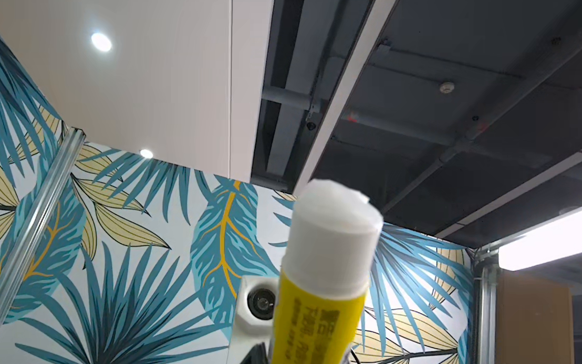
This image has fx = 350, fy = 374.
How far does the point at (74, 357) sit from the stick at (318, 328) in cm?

78.4 cm.

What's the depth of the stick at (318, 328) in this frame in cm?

9.4 cm.

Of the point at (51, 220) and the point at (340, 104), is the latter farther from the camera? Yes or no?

Yes.

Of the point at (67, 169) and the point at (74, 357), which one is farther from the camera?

The point at (67, 169).

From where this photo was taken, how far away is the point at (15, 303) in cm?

66.7 cm.

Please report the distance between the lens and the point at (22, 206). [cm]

70.1 cm.

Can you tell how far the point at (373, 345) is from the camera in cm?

78.0 cm.

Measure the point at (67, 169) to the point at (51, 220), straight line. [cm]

12.3 cm.

